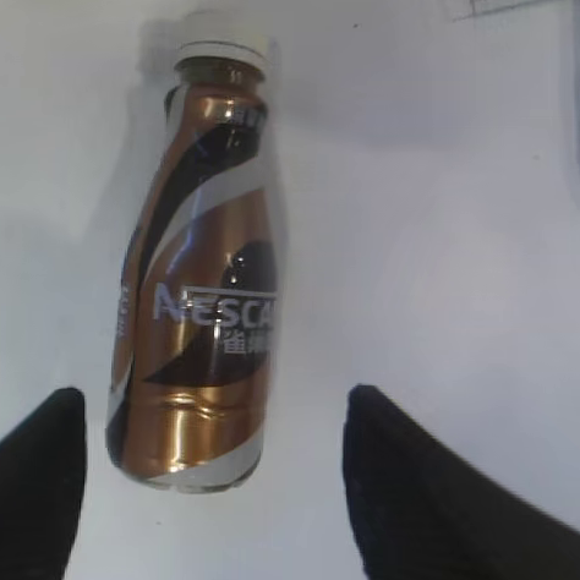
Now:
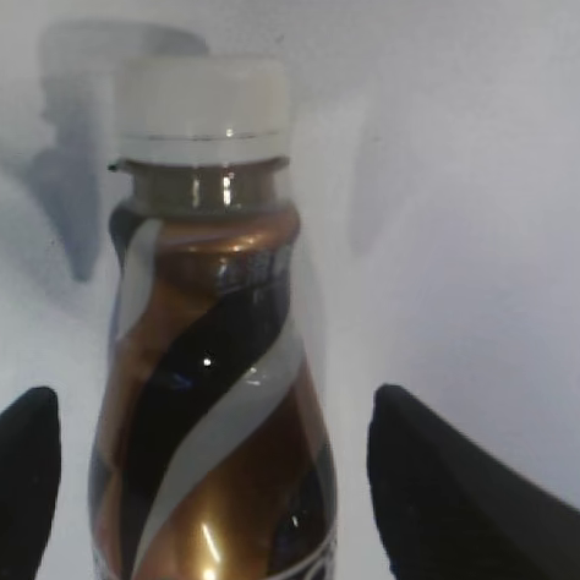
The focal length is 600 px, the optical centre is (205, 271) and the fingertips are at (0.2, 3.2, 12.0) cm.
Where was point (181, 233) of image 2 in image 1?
[201, 89]
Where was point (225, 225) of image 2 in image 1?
[225, 89]
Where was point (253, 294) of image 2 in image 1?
[232, 131]
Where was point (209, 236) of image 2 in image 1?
[216, 92]
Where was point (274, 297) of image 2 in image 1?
[246, 140]
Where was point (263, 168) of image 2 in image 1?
[251, 73]
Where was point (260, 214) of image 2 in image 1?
[244, 89]
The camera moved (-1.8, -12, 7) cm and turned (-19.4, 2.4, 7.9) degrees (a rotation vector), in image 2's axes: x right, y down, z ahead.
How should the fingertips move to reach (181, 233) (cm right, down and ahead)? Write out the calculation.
In image 1: (201, 89)
Lens distortion: small
With the camera's turn undone = (201, 89) rotated by (19.4, -2.4, -7.9) degrees = (127, -165)
Shift in y = -165 - 233 = -398 px
Pixels from centre = -165 - 271 = -436 px
Depth = (focal length * move down - pixels from centre * move ahead) / shift = (600 * (-12) - (-436) * 7) / (-398) = (-7200 - (-3052)) / (-398) = -4148 / (-398) = 10.4 cm
Right of the camera = (x - centre x) * depth / focal length = (181 - 205) * 10.4 / 600 = -0.4 cm
Down from the camera = (y - centre y) * depth / focal length = (233 - 271) * 10.4 / 600 = -0.7 cm
Offset = (right, down, depth) - fingertips = (-0.4, -0.7, 10.4) - (0.2, 3.2, 12.0) = (-0.6, -3.9, -1.6) cm
If I closed now, would that point be between the fingertips? no
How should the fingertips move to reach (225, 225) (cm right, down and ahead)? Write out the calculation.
In image 1: (225, 89)
Lens distortion: small
With the camera's turn undone = (225, 89) rotated by (19.4, -2.4, -7.9) degrees = (155, -168)
Shift in y = -168 - 225 = -393 px
Pixels from centre = -168 - 271 = -439 px
Depth = (focal length * move down - pixels from centre * move ahead) / shift = (600 * (-12) - (-439) * 7) / (-393) = (-7200 - (-3073)) / (-393) = -4127 / (-393) = 10.5 cm
Right of the camera = (x - centre x) * depth / focal length = (225 - 205) * 10.5 / 600 = 0.3 cm
Down from the camera = (y - centre y) * depth / focal length = (225 - 271) * 10.5 / 600 = -0.8 cm
Offset = (right, down, depth) - fingertips = (0.3, -0.8, 10.5) - (0.2, 3.2, 12.0) = (0.1, -4.0, -1.5) cm
If I closed now, would that point be between the fingertips? no
